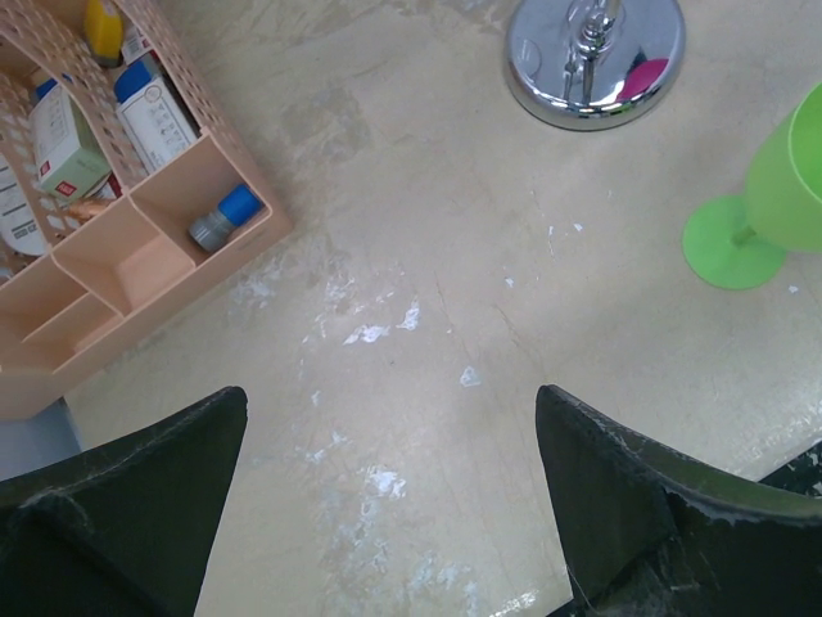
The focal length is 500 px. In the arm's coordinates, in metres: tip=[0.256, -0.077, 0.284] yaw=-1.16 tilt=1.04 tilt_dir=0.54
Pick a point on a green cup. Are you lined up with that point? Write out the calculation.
Green cup: at (737, 237)
Spot straight below the gripper: (474, 405)
Error right in the image ≈ 0.208 m
Error up in the image ≈ 0.125 m
Image right, in the arm's axes = (cos(yaw), sin(yaw)) = (cos(-1.16), sin(-1.16)) = (0.399, -0.917)
Image up, in the arm's axes = (-sin(yaw), cos(yaw)) = (0.917, 0.399)
Move = error right × image right + error up × image up = 0.208 × (0.399, -0.917) + 0.125 × (0.917, 0.399) = (0.198, -0.141) m
New position = tip + move = (0.256, -0.077) + (0.198, -0.141) = (0.454, -0.218) m
Length of the move = √(0.198² + (-0.141)²) = 0.243 m
Lined up (within 0.02 m)? 0.243 ≥ 0.02, so no
